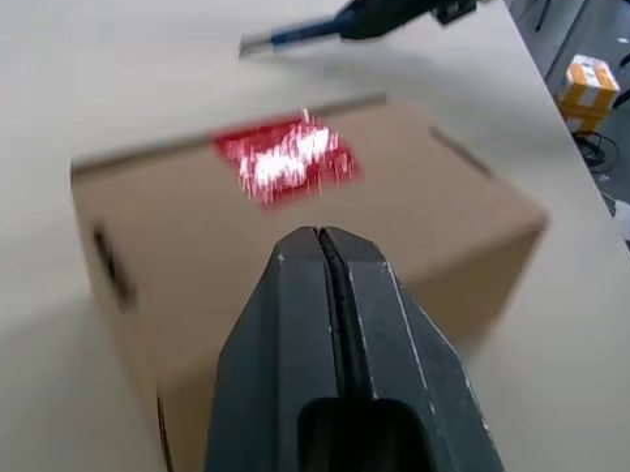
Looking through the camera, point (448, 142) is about 213 millimetres away.
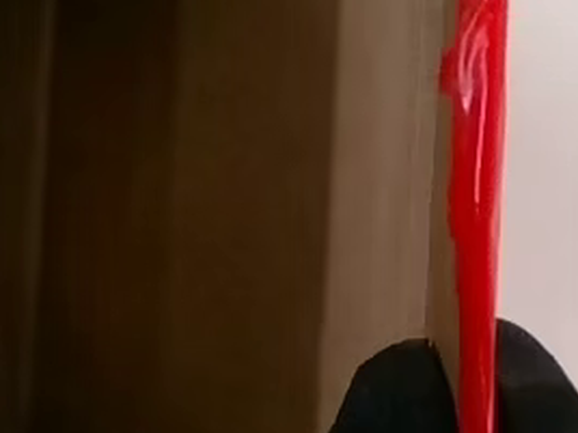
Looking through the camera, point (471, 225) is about 67 millimetres away.
